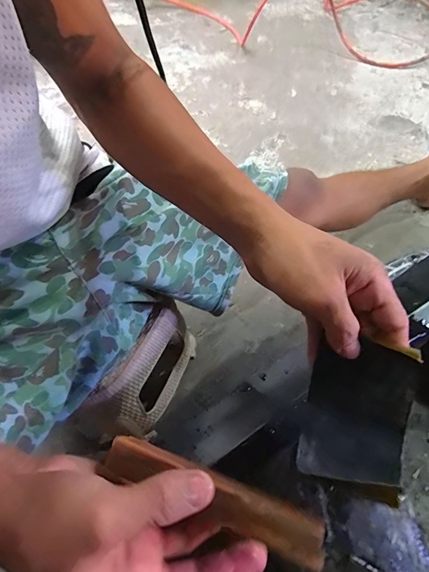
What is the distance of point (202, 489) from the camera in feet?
0.677

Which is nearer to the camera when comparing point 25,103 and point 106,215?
point 25,103

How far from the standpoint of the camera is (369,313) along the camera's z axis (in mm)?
263

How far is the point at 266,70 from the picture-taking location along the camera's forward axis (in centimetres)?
128.2

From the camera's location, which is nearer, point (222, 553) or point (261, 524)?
point (261, 524)

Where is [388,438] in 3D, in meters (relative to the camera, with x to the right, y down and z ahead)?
(0.125, 0.109, 0.258)

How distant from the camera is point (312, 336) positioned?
0.293 m

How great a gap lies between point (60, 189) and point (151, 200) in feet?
0.457

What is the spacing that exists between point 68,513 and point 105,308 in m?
0.228

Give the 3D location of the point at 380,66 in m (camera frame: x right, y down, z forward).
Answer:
(0.586, -0.774, 1.229)

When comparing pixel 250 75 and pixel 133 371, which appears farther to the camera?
pixel 250 75

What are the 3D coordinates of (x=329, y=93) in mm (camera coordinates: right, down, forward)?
(377, -634, 1144)

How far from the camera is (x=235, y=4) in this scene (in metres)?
1.600

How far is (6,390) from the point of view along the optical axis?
34.2 centimetres

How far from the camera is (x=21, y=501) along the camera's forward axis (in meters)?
0.201

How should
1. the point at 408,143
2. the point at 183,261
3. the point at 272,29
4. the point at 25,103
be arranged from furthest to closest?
the point at 272,29, the point at 408,143, the point at 183,261, the point at 25,103

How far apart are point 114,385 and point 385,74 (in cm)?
134.6

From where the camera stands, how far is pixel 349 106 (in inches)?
43.67

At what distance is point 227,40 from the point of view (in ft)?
4.558

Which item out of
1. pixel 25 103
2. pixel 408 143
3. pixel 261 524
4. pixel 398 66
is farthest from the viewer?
pixel 398 66

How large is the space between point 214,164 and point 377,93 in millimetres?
1152

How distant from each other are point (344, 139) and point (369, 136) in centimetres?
7.2

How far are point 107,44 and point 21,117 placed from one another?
12.1 cm
